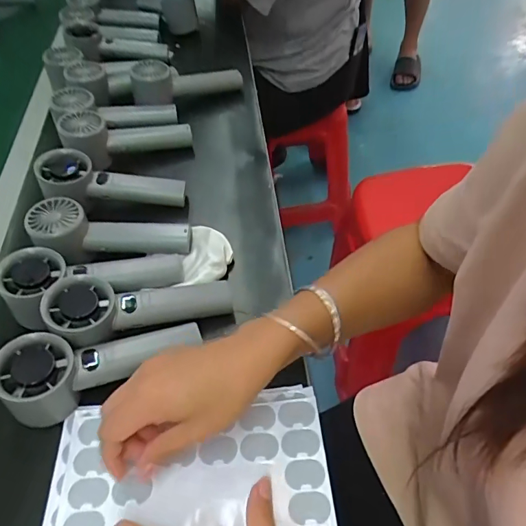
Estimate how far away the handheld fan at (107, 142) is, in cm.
55.6
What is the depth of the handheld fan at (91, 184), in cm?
48.9
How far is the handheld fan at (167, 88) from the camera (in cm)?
63.9
